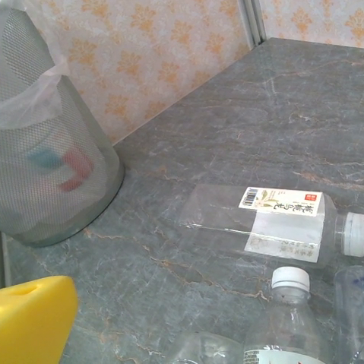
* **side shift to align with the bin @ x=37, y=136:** Left by 23cm
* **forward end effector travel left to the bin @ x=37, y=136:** 28cm
